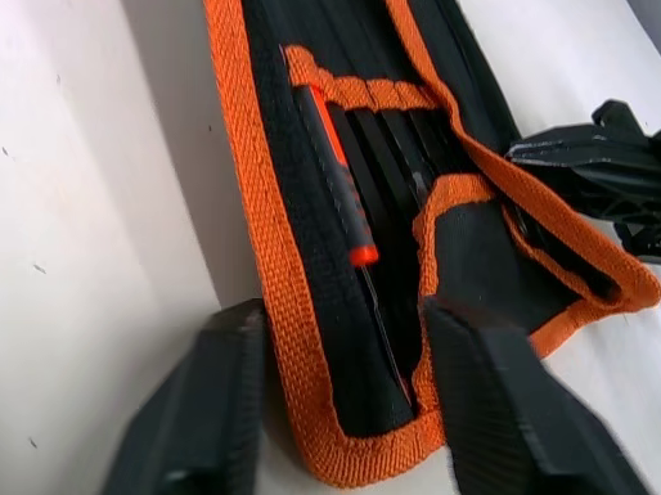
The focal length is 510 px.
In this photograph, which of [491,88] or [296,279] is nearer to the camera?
[296,279]

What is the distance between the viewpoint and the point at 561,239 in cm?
17.4

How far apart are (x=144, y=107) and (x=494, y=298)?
0.108 meters

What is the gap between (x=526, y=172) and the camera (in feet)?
0.604

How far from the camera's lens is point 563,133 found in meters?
0.190

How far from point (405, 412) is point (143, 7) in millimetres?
113

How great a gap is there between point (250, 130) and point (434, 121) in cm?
9.2

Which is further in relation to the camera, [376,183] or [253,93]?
[376,183]

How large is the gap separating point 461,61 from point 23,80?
14.8 centimetres

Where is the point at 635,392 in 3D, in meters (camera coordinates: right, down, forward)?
(0.131, 0.062, 0.221)

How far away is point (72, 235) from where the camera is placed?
0.091 meters

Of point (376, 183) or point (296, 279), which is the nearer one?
point (296, 279)

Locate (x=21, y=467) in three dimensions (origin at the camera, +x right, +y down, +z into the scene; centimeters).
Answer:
(-4.6, 3.3, 7.1)

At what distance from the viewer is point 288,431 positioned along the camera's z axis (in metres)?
0.100

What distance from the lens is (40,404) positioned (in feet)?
0.251

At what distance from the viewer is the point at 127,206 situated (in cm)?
10.0

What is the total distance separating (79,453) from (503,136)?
0.563 ft

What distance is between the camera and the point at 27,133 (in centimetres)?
9.4

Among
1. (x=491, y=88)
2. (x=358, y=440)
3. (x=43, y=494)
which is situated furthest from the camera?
(x=491, y=88)

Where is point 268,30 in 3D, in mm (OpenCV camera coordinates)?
(-15, -51, 119)

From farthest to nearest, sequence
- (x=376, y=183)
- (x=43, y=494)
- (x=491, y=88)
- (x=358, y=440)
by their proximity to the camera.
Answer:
(x=491, y=88)
(x=376, y=183)
(x=358, y=440)
(x=43, y=494)

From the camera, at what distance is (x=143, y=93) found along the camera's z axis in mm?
113

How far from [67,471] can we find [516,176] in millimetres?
150
